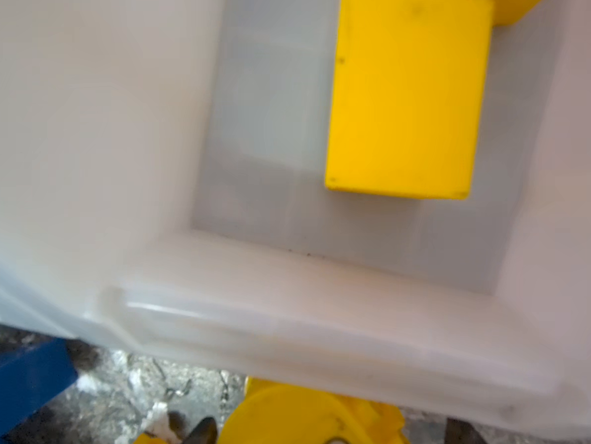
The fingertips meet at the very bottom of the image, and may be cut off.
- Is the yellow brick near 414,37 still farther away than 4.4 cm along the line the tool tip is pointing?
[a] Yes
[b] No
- [b] No
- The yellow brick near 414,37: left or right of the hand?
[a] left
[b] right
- [b] right
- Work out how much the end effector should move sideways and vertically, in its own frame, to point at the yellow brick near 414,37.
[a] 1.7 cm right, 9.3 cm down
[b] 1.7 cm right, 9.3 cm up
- [b] 1.7 cm right, 9.3 cm up
